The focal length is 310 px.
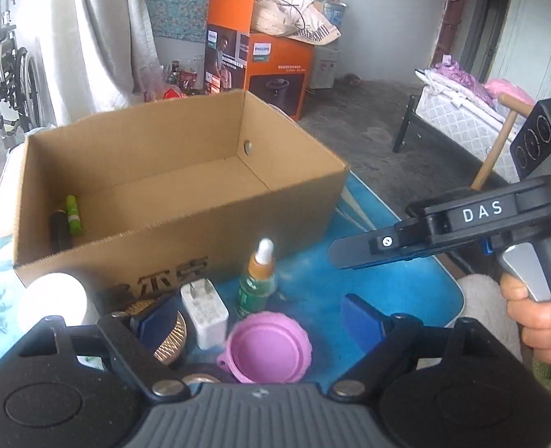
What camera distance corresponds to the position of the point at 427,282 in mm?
378

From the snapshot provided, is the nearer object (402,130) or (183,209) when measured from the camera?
(183,209)

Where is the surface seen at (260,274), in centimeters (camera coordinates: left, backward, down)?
(1.2, -24.8, 4.1)

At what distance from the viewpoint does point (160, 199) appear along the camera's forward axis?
40.1 centimetres

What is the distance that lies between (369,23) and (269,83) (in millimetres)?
1637

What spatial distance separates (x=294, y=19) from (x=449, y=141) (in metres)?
1.00

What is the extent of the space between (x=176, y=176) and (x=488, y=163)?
0.74 metres

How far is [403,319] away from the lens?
0.306 ft

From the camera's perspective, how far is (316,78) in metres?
2.24

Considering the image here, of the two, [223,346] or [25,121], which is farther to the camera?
[25,121]

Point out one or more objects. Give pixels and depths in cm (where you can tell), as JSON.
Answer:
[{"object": "black cylinder", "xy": [58, 228], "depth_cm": 29.6}, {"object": "white roll", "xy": [51, 302]}, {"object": "open cardboard box", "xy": [183, 230], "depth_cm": 23.2}, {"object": "green dropper bottle", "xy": [259, 279], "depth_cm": 25.0}, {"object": "bed", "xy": [462, 111], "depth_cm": 123.3}, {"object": "white charger plug", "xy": [205, 312], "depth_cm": 23.9}]

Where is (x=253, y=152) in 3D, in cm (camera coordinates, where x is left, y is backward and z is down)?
(3.2, -44.1, -10.4)

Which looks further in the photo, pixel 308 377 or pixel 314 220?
pixel 314 220

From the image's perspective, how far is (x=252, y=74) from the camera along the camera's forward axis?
4.563 feet

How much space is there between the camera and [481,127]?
1172 millimetres

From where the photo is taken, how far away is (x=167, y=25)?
1.59m

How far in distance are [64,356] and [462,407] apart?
3.79 inches

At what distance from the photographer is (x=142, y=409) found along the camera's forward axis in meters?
0.05
